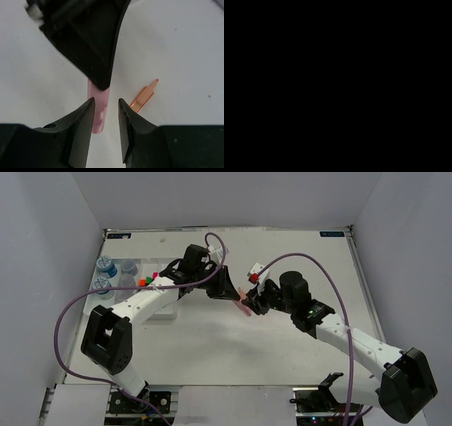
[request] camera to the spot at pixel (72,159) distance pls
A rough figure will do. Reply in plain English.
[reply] Seen from the camera, the spot at pixel (72,159) lies at a depth of 0.07m.
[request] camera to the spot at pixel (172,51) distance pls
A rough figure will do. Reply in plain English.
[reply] Seen from the camera, the spot at pixel (172,51) lies at a depth of 0.36m.
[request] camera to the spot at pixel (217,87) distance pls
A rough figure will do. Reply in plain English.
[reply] Seen from the camera, the spot at pixel (217,87) lies at a depth of 0.34m.
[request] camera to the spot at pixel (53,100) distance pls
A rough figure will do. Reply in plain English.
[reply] Seen from the camera, the spot at pixel (53,100) lies at a depth of 0.31m.
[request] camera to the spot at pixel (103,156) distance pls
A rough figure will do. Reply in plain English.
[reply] Seen from the camera, the spot at pixel (103,156) lies at a depth of 0.29m.
